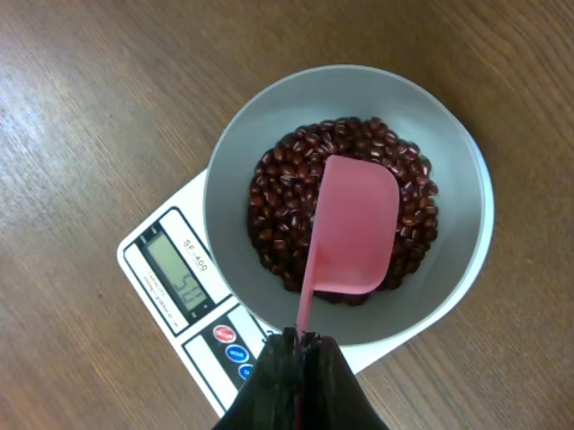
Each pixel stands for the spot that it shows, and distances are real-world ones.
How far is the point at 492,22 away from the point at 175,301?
26.5 cm

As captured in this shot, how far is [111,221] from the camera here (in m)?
0.28

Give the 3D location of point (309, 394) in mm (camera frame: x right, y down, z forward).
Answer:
(4, 34, 74)

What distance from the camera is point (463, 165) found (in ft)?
0.52

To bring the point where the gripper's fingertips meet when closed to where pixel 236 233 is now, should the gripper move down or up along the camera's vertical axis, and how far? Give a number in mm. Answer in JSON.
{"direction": "up", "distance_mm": 26}

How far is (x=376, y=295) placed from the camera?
197mm

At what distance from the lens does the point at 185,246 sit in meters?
0.25

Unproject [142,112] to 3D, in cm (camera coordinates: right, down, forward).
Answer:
(-10.1, -7.2, 27.9)

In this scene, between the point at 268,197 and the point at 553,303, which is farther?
the point at 553,303

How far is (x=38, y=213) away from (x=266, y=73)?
0.20 metres

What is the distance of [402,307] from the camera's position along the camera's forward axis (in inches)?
6.82

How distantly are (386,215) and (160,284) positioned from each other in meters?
0.19

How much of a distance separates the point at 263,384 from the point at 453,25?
247 millimetres

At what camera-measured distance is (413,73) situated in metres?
0.24

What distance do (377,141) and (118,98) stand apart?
0.19 meters

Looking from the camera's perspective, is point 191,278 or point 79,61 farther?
point 79,61

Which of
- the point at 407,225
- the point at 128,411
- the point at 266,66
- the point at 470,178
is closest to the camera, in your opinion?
the point at 470,178

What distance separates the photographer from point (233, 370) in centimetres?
24.5

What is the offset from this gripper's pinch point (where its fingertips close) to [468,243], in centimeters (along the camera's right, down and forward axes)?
(7.0, -2.3, 6.2)

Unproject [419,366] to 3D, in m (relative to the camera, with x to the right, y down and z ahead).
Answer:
(0.083, 0.094, 0.237)

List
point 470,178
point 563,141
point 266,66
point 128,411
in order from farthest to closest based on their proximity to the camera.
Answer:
point 128,411
point 266,66
point 563,141
point 470,178

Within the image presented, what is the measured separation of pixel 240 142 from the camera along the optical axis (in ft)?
0.60

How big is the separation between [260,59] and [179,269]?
0.487ft

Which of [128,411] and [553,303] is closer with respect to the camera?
[553,303]

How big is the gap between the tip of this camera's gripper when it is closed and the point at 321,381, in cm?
2.6

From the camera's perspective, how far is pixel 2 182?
0.30 meters

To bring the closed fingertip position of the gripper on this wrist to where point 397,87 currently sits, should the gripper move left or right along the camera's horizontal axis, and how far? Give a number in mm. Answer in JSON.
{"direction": "right", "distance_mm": 42}
